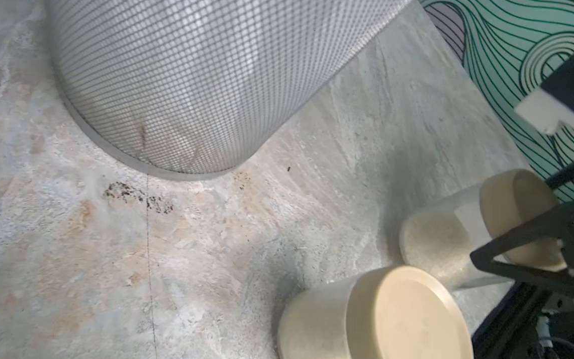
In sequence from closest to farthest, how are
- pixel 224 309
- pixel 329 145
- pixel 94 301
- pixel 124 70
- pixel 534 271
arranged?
pixel 124 70 < pixel 94 301 < pixel 224 309 < pixel 534 271 < pixel 329 145

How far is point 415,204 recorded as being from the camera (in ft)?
1.525

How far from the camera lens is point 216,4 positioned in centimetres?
15.9

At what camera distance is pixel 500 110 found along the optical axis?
0.743 metres

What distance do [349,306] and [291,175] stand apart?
173 millimetres

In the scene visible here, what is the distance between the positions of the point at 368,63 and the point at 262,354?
1.358 feet

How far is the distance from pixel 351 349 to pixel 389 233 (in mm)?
221

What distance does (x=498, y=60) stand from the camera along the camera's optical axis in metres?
0.726

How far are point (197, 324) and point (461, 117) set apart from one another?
1.762ft

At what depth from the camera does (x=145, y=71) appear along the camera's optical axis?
0.188 meters

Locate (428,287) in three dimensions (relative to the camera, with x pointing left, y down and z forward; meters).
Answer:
(-0.089, 0.067, 0.238)

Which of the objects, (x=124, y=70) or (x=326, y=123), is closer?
(x=124, y=70)

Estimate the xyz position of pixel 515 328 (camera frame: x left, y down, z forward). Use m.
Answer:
(-0.266, 0.169, 0.452)

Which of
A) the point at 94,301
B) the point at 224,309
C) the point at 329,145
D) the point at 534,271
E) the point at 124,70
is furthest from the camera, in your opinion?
the point at 329,145

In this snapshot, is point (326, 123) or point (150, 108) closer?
point (150, 108)

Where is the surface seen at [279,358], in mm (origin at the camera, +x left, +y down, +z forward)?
(8, 143, 283)

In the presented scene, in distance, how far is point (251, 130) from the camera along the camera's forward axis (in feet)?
0.836

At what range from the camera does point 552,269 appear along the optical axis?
0.996ft

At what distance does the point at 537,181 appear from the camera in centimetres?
34.4

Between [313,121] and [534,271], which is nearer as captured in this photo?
[534,271]

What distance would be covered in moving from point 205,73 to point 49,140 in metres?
0.156

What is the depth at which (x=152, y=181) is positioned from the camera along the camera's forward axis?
28.1cm
